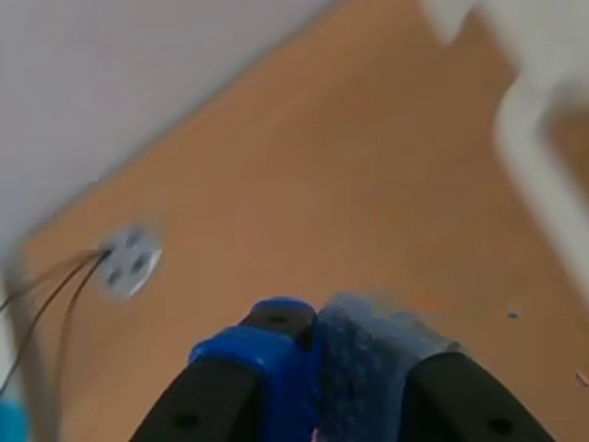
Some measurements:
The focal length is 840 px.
[request] In this photo, does the spot at (105, 346) lie less than 1000 millimetres from the point the shot was taken from? Return a boolean.
[reply] True
[request] By what amount is the spot at (11, 229) deeper than the spot at (316, 280)? (Unit: mm)
[reply] The gap is 176 millimetres.
[request] Depth to the spot at (218, 52), please. (Unit: mm)
[reply] 750 millimetres.
[request] Please verify whether the lens is less than 900 millimetres from the spot at (176, 285). Return a boolean.
[reply] True
[request] What distance is the spot at (82, 206) from the camera at? (Unit: mm)
[reply] The camera is 806 millimetres from the spot at (82, 206).
[request] distance from camera to the spot at (105, 58)? (Unit: mm)
[reply] 711 millimetres.
